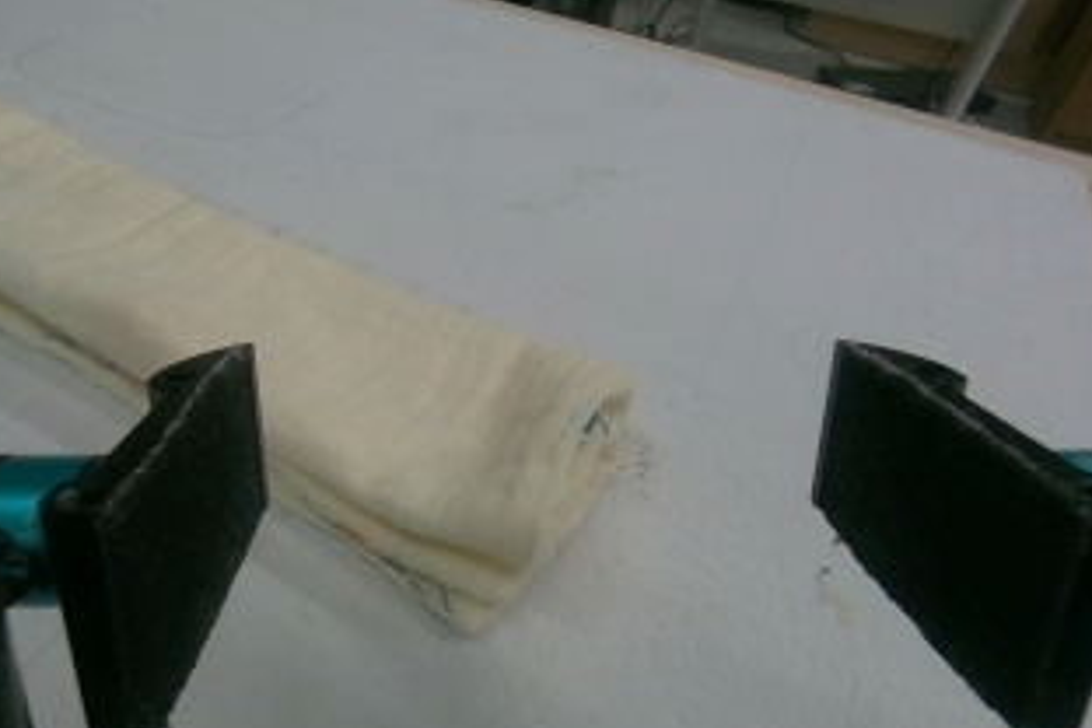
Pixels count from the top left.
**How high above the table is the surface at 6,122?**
1.9 cm

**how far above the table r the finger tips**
7.7 cm

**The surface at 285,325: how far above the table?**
2.1 cm

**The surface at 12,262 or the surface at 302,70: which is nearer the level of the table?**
the surface at 302,70

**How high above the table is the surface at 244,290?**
2.1 cm

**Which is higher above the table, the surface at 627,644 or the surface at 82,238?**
the surface at 82,238

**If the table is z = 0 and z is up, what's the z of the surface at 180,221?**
2.1 cm

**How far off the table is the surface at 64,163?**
1.8 cm

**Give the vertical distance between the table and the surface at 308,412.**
2.3 cm

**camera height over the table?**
15.7 cm

